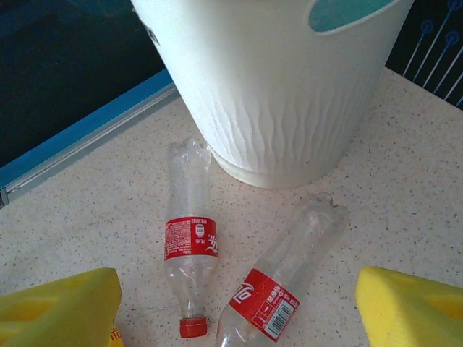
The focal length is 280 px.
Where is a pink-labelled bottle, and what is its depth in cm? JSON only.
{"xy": [257, 312], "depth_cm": 27.1}
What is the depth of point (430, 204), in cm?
35.5
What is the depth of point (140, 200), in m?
0.426
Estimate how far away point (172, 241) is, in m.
0.327
